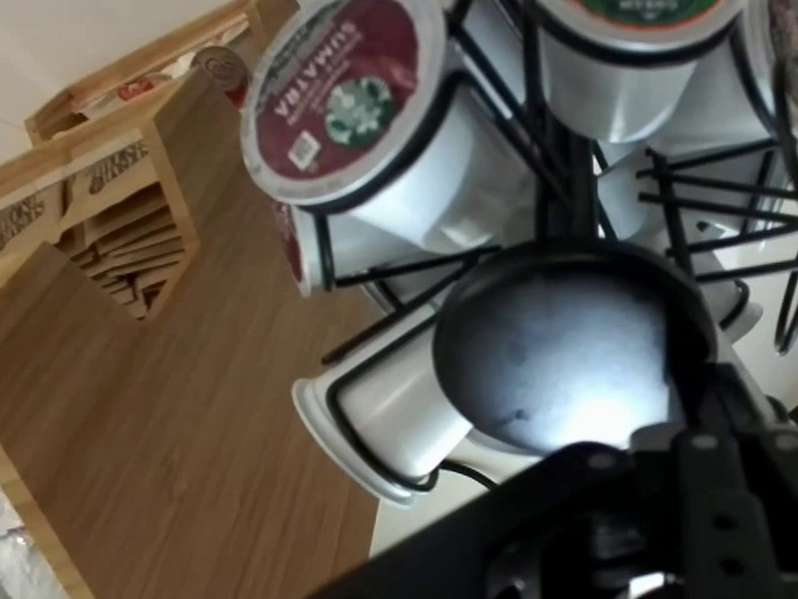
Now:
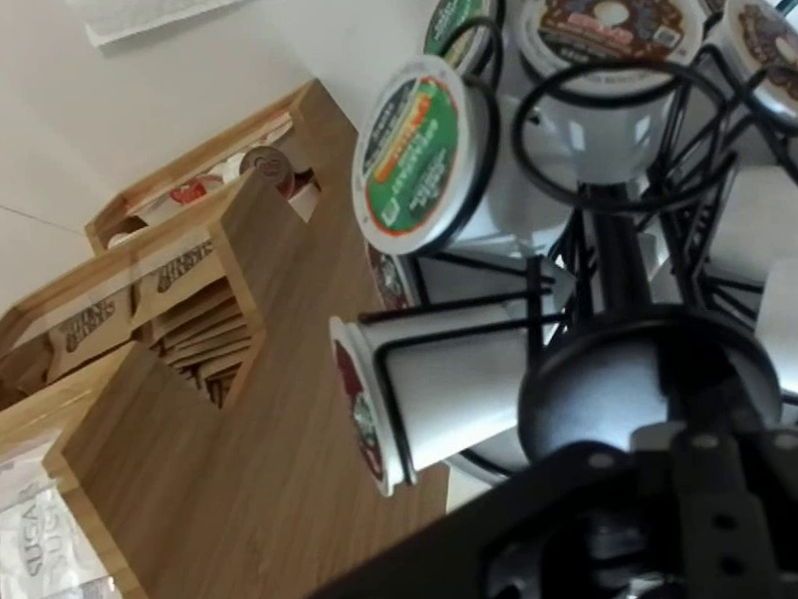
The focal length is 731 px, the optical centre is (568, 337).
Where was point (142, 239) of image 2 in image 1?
[76, 136]
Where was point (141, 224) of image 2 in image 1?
[82, 121]
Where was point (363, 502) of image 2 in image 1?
[296, 432]
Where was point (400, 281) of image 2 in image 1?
moved
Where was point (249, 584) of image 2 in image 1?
[161, 504]
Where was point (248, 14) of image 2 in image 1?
out of view
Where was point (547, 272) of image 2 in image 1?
moved
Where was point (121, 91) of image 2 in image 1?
out of view
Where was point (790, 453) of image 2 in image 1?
on the gripper
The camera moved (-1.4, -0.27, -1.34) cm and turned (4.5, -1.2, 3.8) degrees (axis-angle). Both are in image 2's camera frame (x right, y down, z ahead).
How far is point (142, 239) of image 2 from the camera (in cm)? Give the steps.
In image 1: (76, 136)
Lens distortion: small
Corrected for the turn = (76, 136) rotated by (-4.5, 1.2, -3.8) degrees = (96, 230)
Parallax in x = 96 − 142 = -46 px
Pixels from centre = 96 − 568 = -472 px
Depth = (focal length × move right − pixels from centre × move ahead) / parallax = (731 × (-1.4) − (-472) × (-1.34)) / (-46) = (-1023.4 − 632.48) / (-46) = -1655.88 / (-46) = 36.0 cm
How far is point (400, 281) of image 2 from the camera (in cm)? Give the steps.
In image 1: it moved, so can't triangulate
Estimated depth ≈ 20.4 cm
